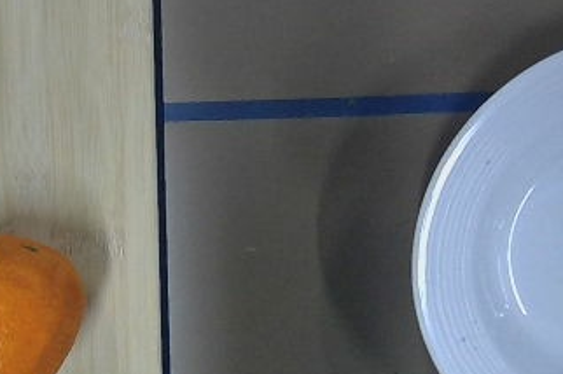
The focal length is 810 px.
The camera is 42.0 cm above the tabletop.
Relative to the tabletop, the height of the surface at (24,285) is 6.1 cm.
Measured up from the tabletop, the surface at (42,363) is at 6.6 cm.
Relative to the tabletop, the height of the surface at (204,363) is 0.0 cm.
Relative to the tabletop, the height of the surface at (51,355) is 6.2 cm.
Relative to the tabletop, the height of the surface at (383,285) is 0.0 cm.
